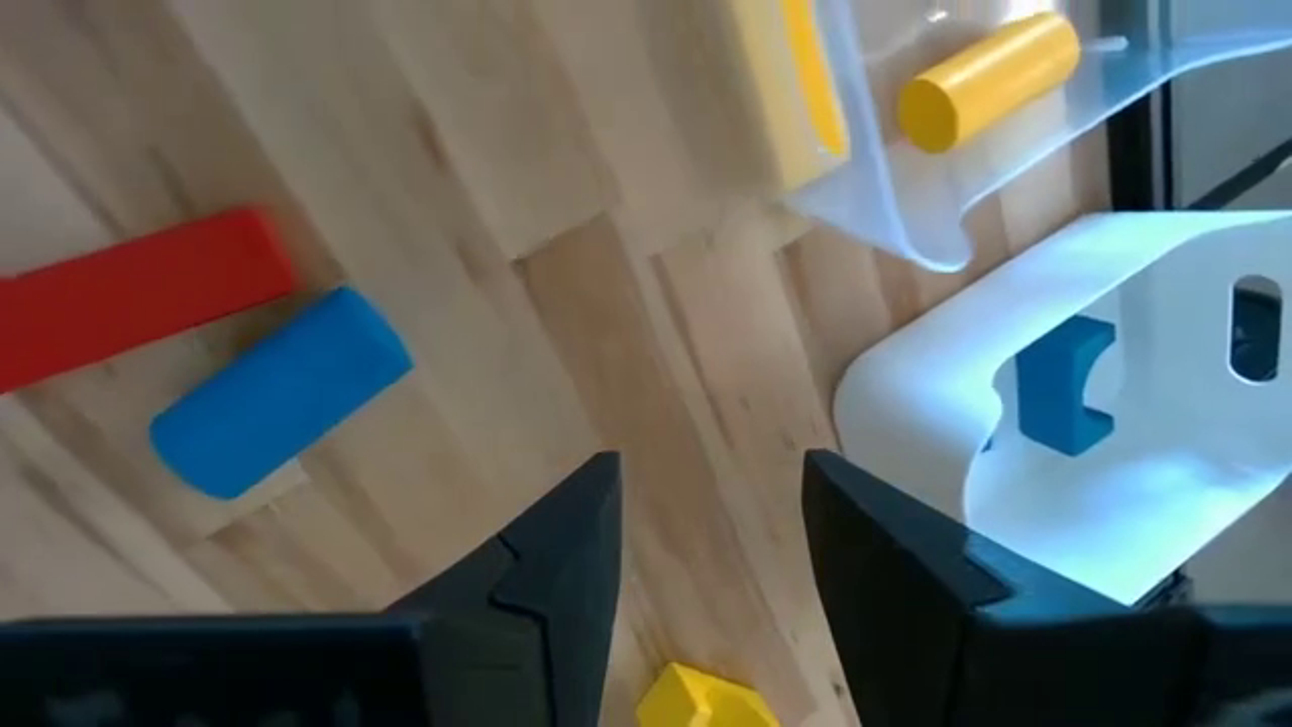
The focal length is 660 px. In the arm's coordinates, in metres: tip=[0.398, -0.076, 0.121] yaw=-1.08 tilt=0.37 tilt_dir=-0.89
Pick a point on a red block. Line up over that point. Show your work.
Red block: pixel (190, 273)
Where the gripper would land: (551, 317)
Gap right in the image ~ -0.099 m
Gap up in the image ~ 0.023 m
Image right, in the arm's axes = (cos(yaw), sin(yaw)) = (cos(-1.08), sin(-1.08)) = (0.471, -0.882)
Image up, in the arm's axes = (-sin(yaw), cos(yaw)) = (0.882, 0.471)
Move = gap right * image right + gap up * image up = -0.099 * (0.471, -0.882) + 0.023 * (0.882, 0.471) = (-0.026, 0.098) m
New position = tip + move = (0.398, -0.076) + (-0.026, 0.098) = (0.372, 0.022) m
Distance to move = sqrt((-0.026)**2 + 0.098**2) = 0.101 m
Lined up to begin with (within 0.02 m)? 0.101 >= 0.02, so no
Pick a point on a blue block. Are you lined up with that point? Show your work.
Blue block: pixel (249, 421)
Where the gripper would land: (551, 317)
Gap right in the image ~ -0.089 m
Gap up in the image ~ -0.015 m
Image right, in the arm's axes = (cos(yaw), sin(yaw)) = (cos(-1.08), sin(-1.08)) = (0.471, -0.882)
Image up, in the arm's axes = (-sin(yaw), cos(yaw)) = (0.882, 0.471)
Move = gap right * image right + gap up * image up = -0.089 * (0.471, -0.882) + (-0.015) * (0.882, 0.471) = (-0.055, 0.071) m
New position = tip + move = (0.398, -0.076) + (-0.055, 0.071) = (0.343, -0.005) m
Distance to move = sqrt((-0.055)**2 + 0.071**2) = 0.090 m
Lined up (within 0.02 m)? 0.090 >= 0.02, so no
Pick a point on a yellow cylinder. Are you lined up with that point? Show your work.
Yellow cylinder: pixel (1020, 61)
Where the gripper would land: (551, 317)
Gap right in the image ~ 0.172 m
Gap up in the image ~ 0.089 m
Image right, in the arm's axes = (cos(yaw), sin(yaw)) = (cos(-1.08), sin(-1.08)) = (0.471, -0.882)
Image up, in the arm's axes = (-sin(yaw), cos(yaw)) = (0.882, 0.471)
Move = gap right * image right + gap up * image up = 0.172 * (0.471, -0.882) + 0.089 * (0.882, 0.471) = (0.160, -0.110) m
New position = tip + move = (0.398, -0.076) + (0.160, -0.110) = (0.558, -0.186) m
Distance to move = sqrt(0.160**2 + (-0.110)**2) = 0.194 m
Lined up (within 0.02 m)? 0.194 >= 0.02, so no
